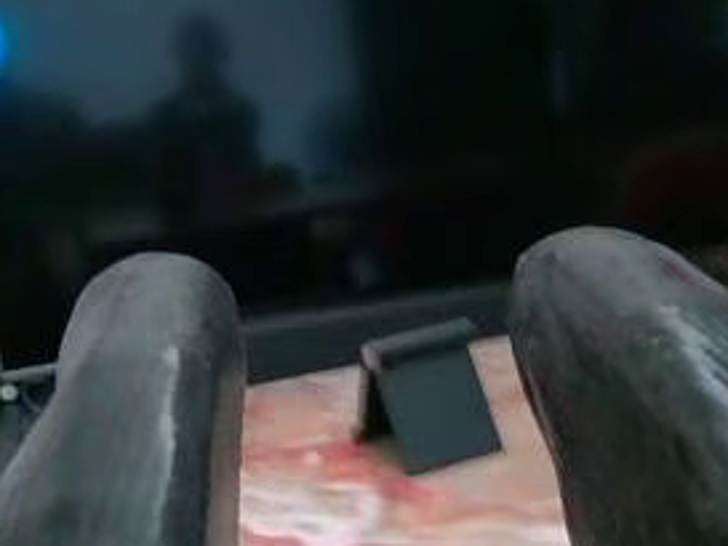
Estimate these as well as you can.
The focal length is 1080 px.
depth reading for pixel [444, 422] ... 65.5 cm
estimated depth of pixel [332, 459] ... 68.5 cm
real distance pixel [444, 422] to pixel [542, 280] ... 56.8 cm
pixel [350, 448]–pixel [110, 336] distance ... 62.9 cm
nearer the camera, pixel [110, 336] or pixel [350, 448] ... pixel [110, 336]
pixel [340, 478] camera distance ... 65.3 cm
